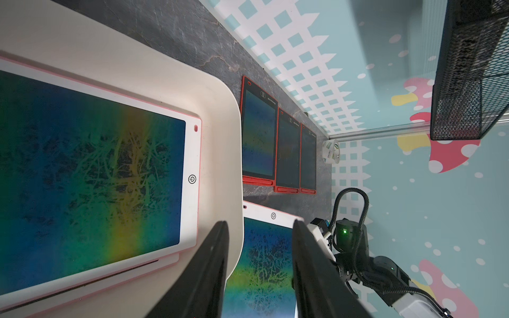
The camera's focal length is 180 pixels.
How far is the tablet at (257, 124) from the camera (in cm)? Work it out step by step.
Physical span ≈ 24.0 cm
Edge pixels: (255, 184), (259, 87)
Span in pixels = √((259 - 255)² + (184 - 87)²) = 97 px
Depth = focal length · physical span / span in pixels = 180 · 24.0 / 97 = 44.5 cm
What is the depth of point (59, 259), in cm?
16.3
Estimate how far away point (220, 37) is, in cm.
37.7
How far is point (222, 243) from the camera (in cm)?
8.2
